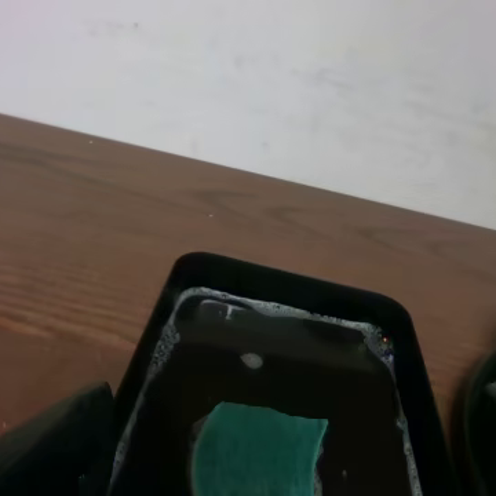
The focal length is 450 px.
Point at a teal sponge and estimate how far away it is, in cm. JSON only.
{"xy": [256, 445], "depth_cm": 25.6}
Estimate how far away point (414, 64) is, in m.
0.526
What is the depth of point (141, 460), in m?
0.230
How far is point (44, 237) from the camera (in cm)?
37.2
